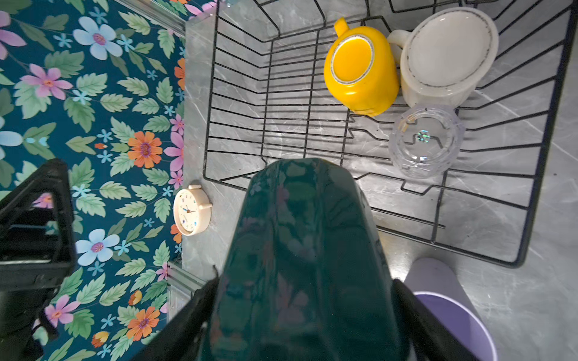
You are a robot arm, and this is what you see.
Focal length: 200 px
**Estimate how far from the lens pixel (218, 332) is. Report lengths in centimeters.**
6.0cm.

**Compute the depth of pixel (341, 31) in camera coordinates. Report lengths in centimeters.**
25.6cm.

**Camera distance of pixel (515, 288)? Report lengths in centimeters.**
25.9cm.

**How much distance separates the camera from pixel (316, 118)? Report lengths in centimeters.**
39.5cm.

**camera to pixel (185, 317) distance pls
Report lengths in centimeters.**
6.7cm.

